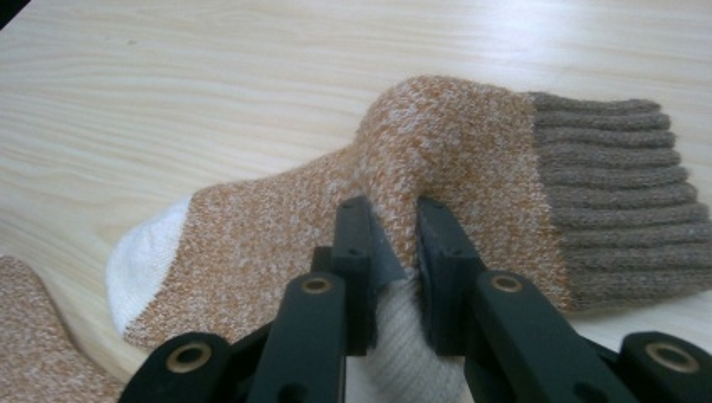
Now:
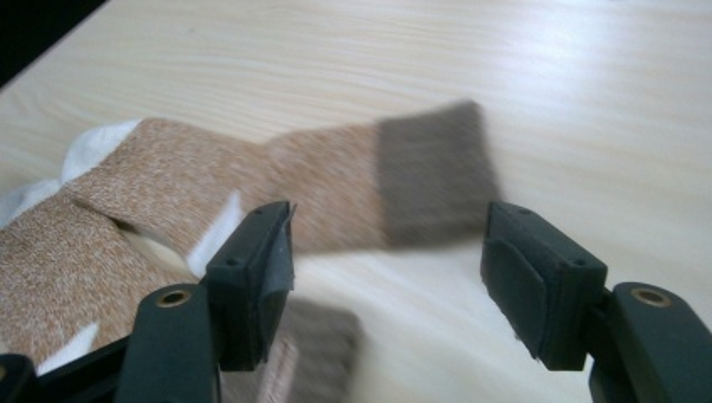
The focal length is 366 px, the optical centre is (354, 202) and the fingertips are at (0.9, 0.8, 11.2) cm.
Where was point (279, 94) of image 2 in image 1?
[248, 128]
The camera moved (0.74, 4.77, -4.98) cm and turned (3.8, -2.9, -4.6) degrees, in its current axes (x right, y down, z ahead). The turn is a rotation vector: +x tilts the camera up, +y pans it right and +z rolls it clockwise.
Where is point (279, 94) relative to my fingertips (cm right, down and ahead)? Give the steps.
Match in image 1: (248, 128)
Lens distortion: small
Without the rotation = (248, 128) rotated by (-3.8, 2.9, 4.6) degrees = (274, 146)
Disparity in y = 146 - 94 = 52 px
Pixels from centre = 146 - 202 = -56 px
Depth = (focal length * move down - pixels from centre * move ahead) / disparity = (366 * 4.77 - (-56) * (-4.98)) / 52 = (1745.82 - 278.88) / 52 = 1466.94 / 52 = 28.2 cm
Right of the camera = (x - centre x) * depth / focal length = (279 - 354) * 28.2 / 366 = -5.8 cm
Down from the camera = (y - centre y) * depth / focal length = (94 - 202) * 28.2 / 366 = -8.3 cm
Offset = (right, down, depth) - fingertips = (-5.8, -8.3, 28.2) - (0.9, 0.8, 11.2) = (-6.7, -9.1, 17.0) cm
Between the fingers? no
